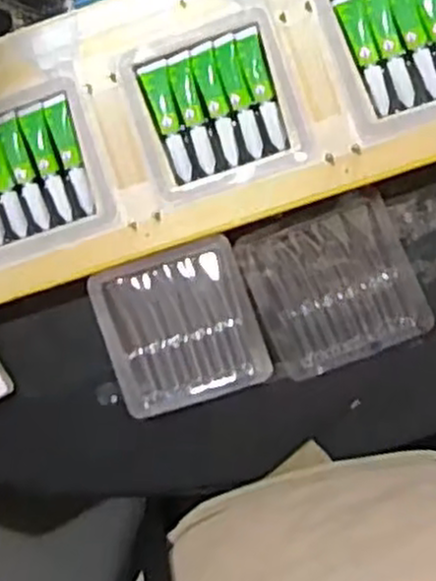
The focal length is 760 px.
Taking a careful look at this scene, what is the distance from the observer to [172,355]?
53.6 cm

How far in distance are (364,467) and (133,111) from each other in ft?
0.913

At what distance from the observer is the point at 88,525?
3.324 feet

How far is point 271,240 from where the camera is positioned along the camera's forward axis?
51.7cm

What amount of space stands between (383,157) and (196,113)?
0.124 m

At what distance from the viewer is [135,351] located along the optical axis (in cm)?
53.7

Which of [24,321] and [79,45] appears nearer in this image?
[79,45]

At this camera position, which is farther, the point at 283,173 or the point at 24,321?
the point at 24,321

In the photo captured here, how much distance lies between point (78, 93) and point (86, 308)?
0.489 ft

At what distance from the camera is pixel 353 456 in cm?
54.3

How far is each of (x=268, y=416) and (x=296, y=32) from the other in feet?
0.861

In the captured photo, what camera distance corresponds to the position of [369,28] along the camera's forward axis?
0.470m

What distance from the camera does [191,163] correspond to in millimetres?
495

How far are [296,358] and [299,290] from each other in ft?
0.152

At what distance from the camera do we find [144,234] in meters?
0.500

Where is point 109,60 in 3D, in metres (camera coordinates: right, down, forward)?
(-0.071, -0.151, 0.485)

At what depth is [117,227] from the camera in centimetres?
50.1

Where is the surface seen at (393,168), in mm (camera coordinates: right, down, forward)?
(112, -78, 484)

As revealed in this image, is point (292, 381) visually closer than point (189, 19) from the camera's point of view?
No

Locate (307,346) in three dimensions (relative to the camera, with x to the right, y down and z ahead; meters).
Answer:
(0.061, 0.037, 0.527)

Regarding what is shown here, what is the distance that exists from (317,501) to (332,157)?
0.212m
